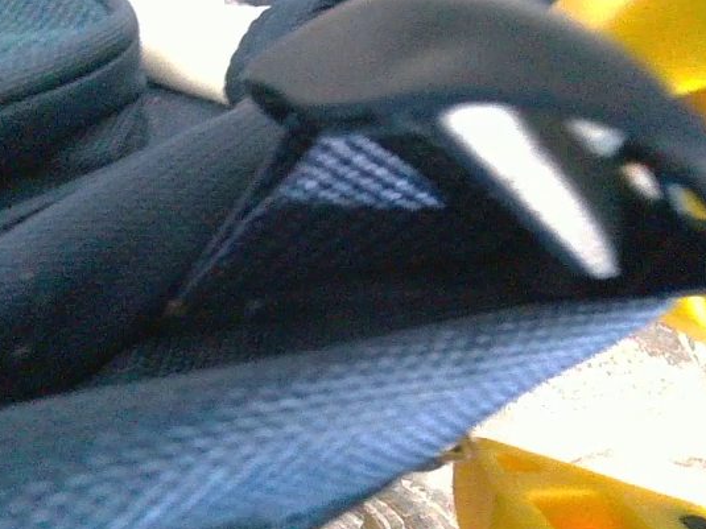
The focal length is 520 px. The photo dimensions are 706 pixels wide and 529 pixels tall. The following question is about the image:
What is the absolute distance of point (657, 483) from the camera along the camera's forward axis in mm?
171

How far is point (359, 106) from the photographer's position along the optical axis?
0.135 feet

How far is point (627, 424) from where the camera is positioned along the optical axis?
0.598 ft

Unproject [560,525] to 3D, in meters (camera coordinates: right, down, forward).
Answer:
(0.029, 0.037, 0.072)

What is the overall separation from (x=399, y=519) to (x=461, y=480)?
3.24 inches

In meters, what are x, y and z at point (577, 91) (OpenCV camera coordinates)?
(0.016, -0.012, 0.037)

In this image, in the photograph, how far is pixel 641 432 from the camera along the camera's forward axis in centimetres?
18.1

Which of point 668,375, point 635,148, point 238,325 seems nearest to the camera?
point 635,148

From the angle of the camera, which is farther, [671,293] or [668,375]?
[668,375]

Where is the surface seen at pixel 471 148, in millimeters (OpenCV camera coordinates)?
(10, -9, 43)

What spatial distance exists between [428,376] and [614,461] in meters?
0.157

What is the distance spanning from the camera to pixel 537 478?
0.239 feet

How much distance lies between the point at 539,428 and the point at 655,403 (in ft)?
0.161

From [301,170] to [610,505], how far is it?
0.189ft

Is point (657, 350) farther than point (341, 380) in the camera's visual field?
Yes

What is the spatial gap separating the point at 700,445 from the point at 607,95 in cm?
19.4

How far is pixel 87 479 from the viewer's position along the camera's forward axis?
0.135ft

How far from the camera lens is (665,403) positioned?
7.49 inches

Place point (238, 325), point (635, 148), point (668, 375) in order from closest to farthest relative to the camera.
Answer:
point (635, 148)
point (238, 325)
point (668, 375)

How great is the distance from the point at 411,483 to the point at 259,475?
0.124 meters

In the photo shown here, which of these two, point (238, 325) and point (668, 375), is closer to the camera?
point (238, 325)

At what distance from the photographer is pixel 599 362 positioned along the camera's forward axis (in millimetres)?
197

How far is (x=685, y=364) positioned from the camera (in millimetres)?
203
